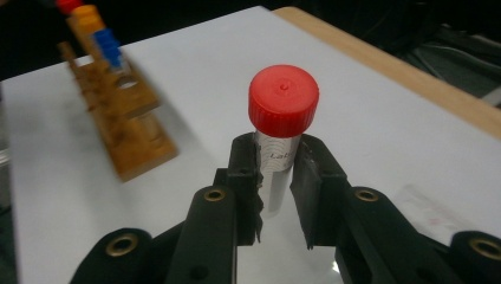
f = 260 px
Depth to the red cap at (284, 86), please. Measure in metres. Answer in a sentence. Along the camera's viewing axis, the red cap at (284, 86) is 0.064 m out.
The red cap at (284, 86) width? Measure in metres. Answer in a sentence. Edge to edge, the red cap at (284, 86) spans 0.016 m.
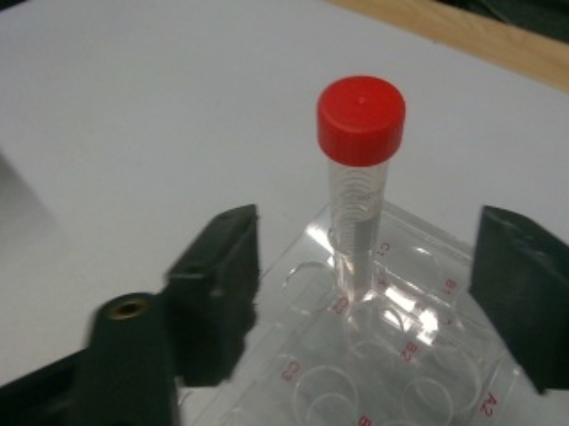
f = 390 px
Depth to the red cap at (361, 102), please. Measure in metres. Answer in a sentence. Along the camera's viewing axis, the red cap at (361, 102) is 0.089 m out.
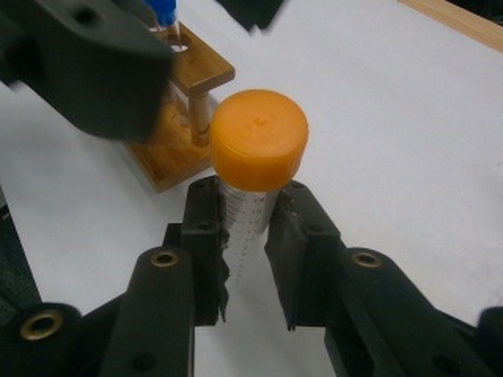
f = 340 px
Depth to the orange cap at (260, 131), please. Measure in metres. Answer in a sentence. Along the camera's viewing axis, the orange cap at (260, 131) is 0.057 m out.
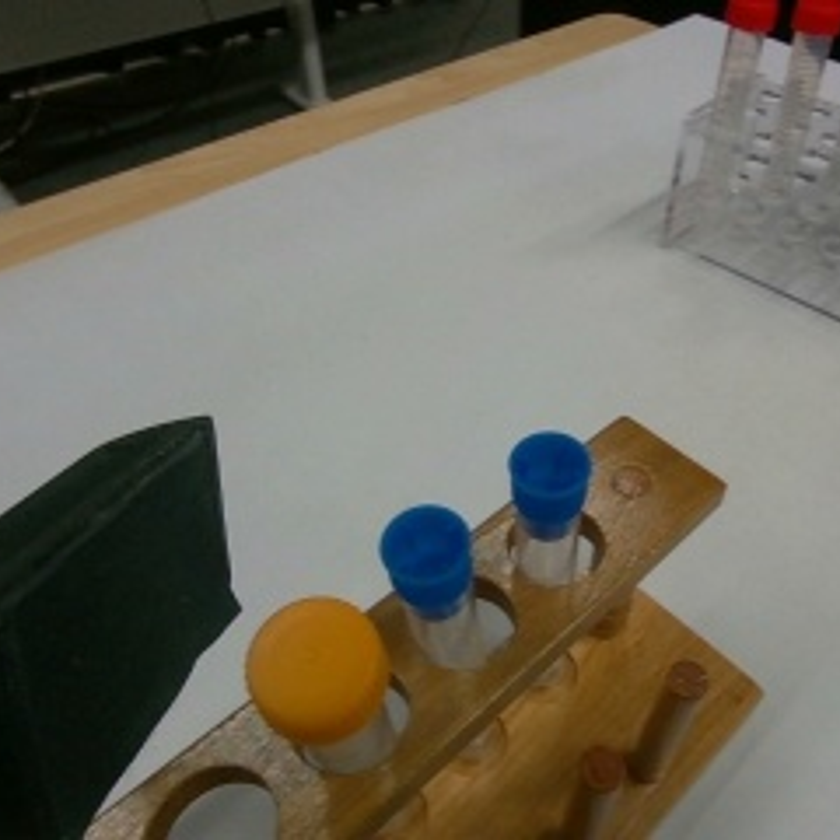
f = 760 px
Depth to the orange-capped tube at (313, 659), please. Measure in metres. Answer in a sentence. Along the camera's viewing axis, the orange-capped tube at (313, 659) is 0.115 m out.
